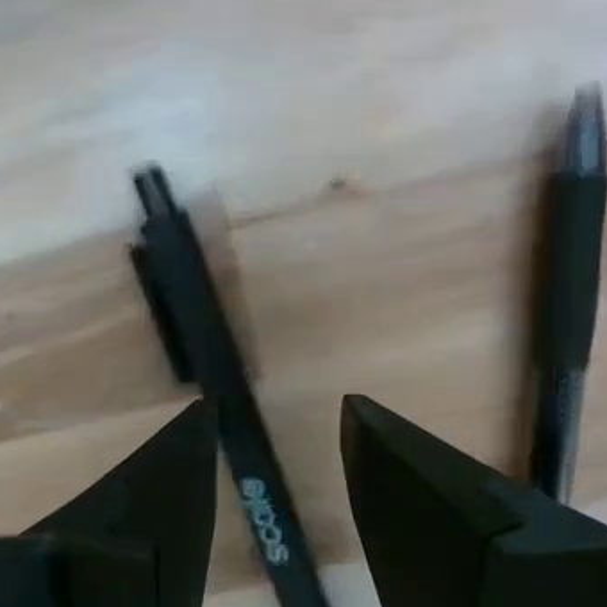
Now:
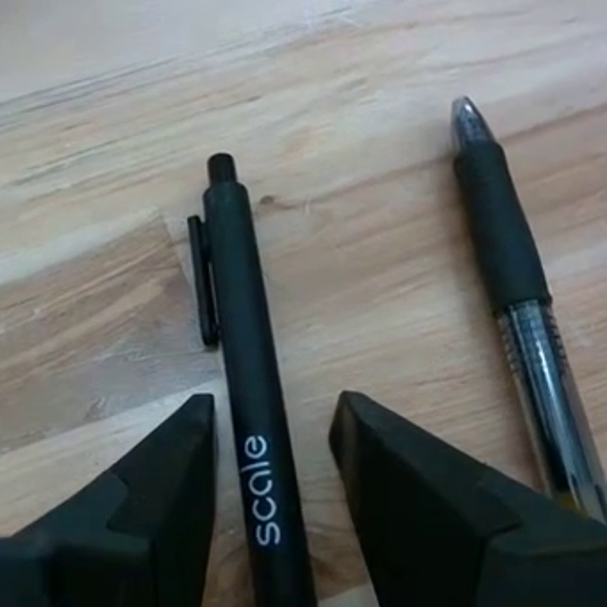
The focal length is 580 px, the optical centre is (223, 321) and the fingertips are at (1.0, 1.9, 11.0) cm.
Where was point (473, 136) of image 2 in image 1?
[583, 158]
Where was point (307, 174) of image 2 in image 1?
[386, 157]
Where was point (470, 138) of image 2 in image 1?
[578, 160]
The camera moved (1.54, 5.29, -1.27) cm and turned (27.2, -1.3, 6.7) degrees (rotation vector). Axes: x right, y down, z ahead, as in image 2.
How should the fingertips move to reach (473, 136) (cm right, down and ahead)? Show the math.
In image 1: (583, 158)
Lens distortion: small
With the camera's turn undone = (583, 158) rotated by (-27.2, 1.3, -6.7) degrees = (584, 397)
Parallax in y = 397 - 136 = 261 px
Pixels from centre = 397 - 321 = 76 px
Depth = (focal length * move down - pixels from centre * move ahead) / parallax = (580 * 5.29 - 76 * (-1.27)) / 261 = (3068.2 - (-96.52)) / 261 = 3164.72 / 261 = 12.1 cm
Right of the camera = (x - centre x) * depth / focal length = (473 - 223) * 12.1 / 580 = 5.2 cm
Down from the camera = (y - centre y) * depth / focal length = (136 - 321) * 12.1 / 580 = -3.9 cm
Offset = (right, down, depth) - fingertips = (5.2, -3.9, 12.1) - (1.0, 1.9, 11.0) = (4.2, -5.8, 1.1) cm
Would the fingertips close on that exact spot? no
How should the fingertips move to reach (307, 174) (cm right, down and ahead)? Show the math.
In image 1: (386, 157)
Lens distortion: small
With the camera's turn undone = (386, 157) rotated by (-27.2, 1.3, -6.7) degrees = (392, 419)
Parallax in y = 419 - 174 = 245 px
Pixels from centre = 419 - 321 = 98 px
Depth = (focal length * move down - pixels from centre * move ahead) / parallax = (580 * 5.29 - 98 * (-1.27)) / 245 = (3068.2 - (-124.46)) / 245 = 3192.66 / 245 = 13.0 cm
Right of the camera = (x - centre x) * depth / focal length = (307 - 223) * 13.0 / 580 = 1.9 cm
Down from the camera = (y - centre y) * depth / focal length = (174 - 321) * 13.0 / 580 = -3.3 cm
Offset = (right, down, depth) - fingertips = (1.9, -3.3, 13.0) - (1.0, 1.9, 11.0) = (0.9, -5.2, 2.0) cm
Would the fingertips close on that exact spot? no
